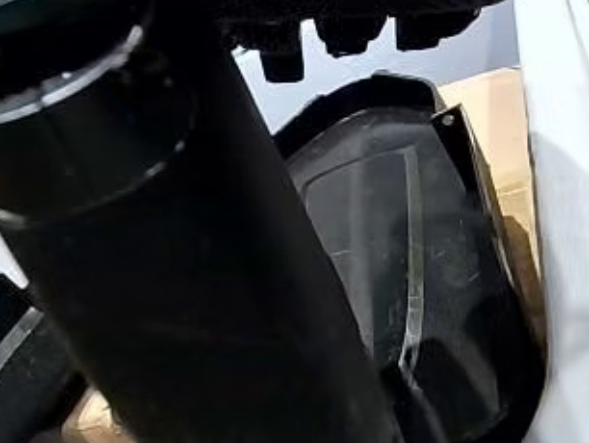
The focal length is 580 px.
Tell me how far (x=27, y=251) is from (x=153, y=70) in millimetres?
24

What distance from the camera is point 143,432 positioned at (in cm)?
7.4

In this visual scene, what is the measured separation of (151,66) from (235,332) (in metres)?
0.03

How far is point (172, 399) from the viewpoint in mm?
71

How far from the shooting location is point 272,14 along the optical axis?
67mm

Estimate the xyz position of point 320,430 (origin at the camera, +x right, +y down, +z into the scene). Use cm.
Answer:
(0.3, 2.6, 7.7)

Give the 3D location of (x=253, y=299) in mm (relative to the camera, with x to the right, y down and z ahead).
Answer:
(-5, 9, 68)

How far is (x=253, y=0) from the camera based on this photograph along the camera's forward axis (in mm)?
63

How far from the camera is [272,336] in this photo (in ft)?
0.23

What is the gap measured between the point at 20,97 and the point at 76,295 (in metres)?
0.02

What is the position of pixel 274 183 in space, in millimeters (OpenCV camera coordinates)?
(-2, -5, 68)

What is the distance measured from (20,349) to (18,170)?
29.2cm

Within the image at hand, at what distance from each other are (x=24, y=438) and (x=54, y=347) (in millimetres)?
45

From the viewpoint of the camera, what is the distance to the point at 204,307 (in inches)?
2.60

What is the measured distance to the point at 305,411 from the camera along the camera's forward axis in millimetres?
75

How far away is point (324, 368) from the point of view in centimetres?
7.5

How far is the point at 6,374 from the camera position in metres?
0.31
